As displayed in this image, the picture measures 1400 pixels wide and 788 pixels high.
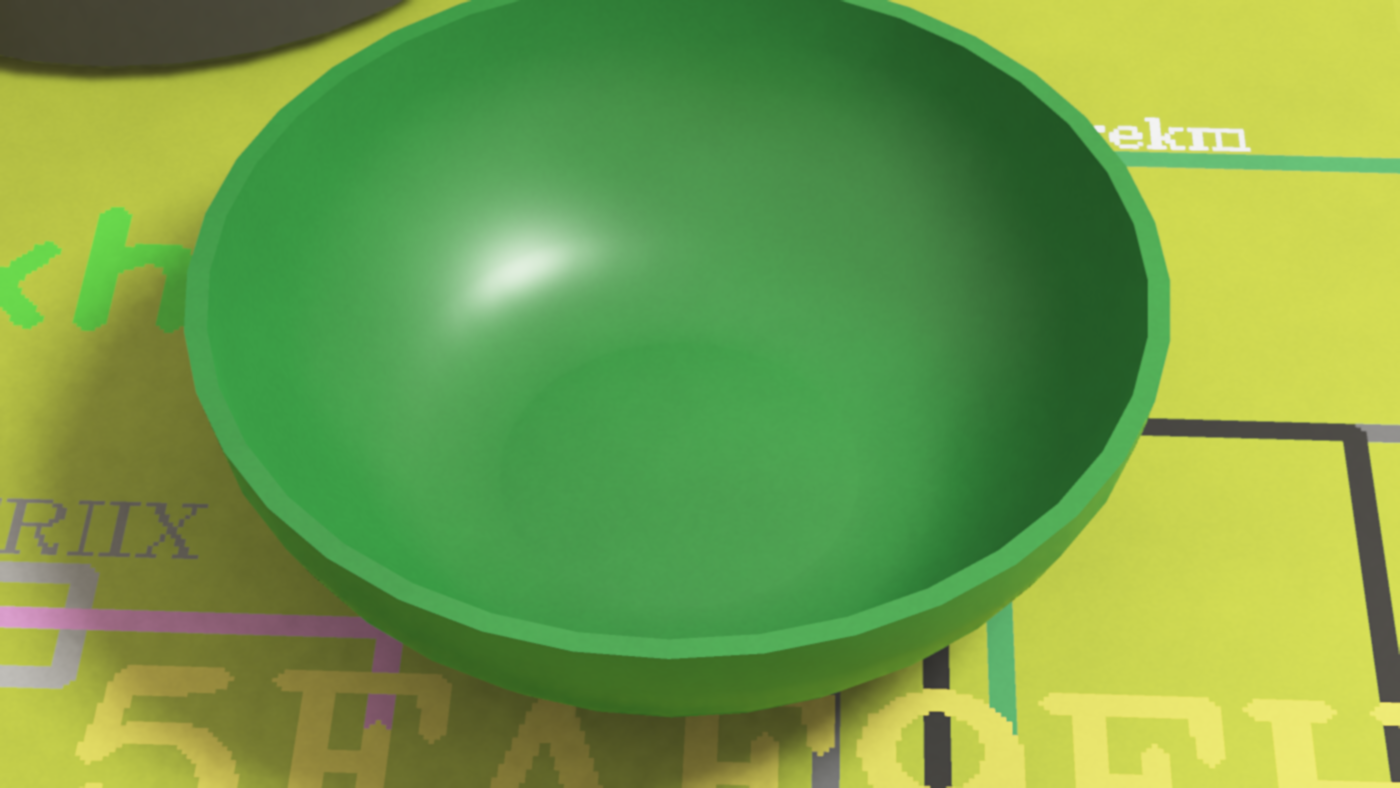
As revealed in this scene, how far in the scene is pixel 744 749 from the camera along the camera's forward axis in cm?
41.8

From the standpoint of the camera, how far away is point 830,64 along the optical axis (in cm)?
46.6

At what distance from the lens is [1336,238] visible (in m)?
0.487

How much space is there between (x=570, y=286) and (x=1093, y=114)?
9.6cm

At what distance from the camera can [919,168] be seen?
46.4cm

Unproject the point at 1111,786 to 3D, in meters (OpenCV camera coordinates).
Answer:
(0.054, 0.052, 0.414)

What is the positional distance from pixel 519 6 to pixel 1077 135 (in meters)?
0.085

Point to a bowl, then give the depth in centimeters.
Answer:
[678, 341], 46.6 centimeters

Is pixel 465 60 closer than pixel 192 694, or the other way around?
pixel 192 694

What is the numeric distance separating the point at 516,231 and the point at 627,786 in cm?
9.6

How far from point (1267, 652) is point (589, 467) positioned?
0.324 feet

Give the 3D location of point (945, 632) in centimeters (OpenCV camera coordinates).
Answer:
(3.0, 3.0, 38.8)

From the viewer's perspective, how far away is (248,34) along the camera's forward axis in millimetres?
509

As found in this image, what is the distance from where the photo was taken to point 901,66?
0.461 metres

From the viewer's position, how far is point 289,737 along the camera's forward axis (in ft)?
1.377

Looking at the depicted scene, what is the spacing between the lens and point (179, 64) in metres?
0.513

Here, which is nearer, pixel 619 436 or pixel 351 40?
pixel 619 436
